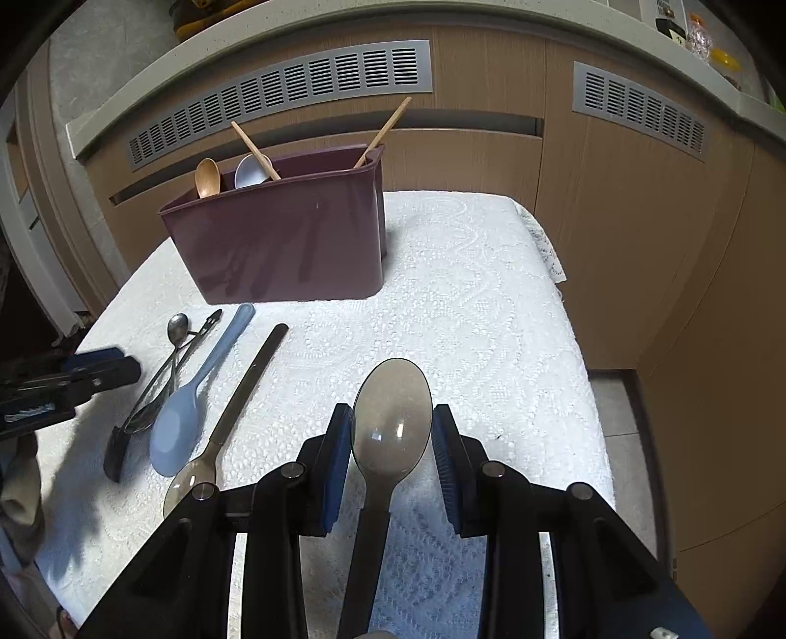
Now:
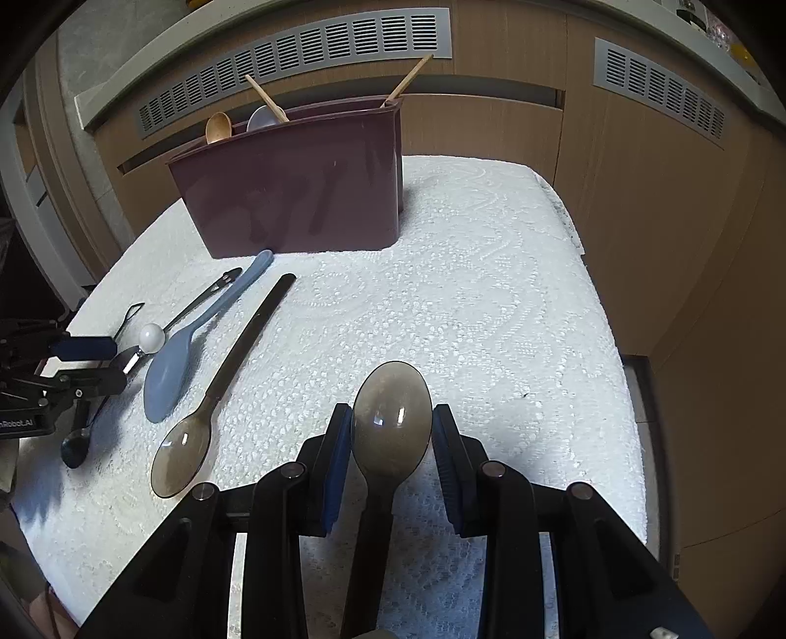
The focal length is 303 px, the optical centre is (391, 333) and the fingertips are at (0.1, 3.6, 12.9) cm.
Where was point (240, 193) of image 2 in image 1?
[231, 245]
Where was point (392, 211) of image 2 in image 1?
[375, 261]
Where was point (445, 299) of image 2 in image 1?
[426, 348]
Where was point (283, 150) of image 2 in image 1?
[270, 206]
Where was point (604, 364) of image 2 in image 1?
[576, 402]
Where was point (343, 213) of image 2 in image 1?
[329, 261]
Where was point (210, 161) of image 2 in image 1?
[201, 214]
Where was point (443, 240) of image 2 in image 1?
[425, 287]
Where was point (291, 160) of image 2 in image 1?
[278, 216]
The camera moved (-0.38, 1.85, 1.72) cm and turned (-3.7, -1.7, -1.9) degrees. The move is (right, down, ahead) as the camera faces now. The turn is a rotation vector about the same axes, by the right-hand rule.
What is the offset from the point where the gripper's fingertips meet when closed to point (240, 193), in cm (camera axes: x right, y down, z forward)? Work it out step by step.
In image 1: (231, 245)
Lens distortion: too large to triangulate
Depth by eye ≈ 18.7 cm
Right of the camera ≈ -11.2 cm
Down from the camera ≈ -10.3 cm
Offset = (right, down, depth) − fingertips = (-11.2, -10.3, 18.7) − (0.1, 3.6, 12.9) = (-11.3, -13.9, 5.8) cm
Between the fingers? no
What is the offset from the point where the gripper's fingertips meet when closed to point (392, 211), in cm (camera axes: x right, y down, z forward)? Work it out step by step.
In image 1: (375, 261)
Lens distortion: too large to triangulate
Depth by eye ≈ 20.2 cm
Right of the camera ≈ 0.0 cm
Down from the camera ≈ -8.7 cm
Offset = (right, down, depth) − fingertips = (0.0, -8.7, 20.2) − (0.1, 3.6, 12.9) = (-0.1, -12.3, 7.3) cm
Between the fingers? no
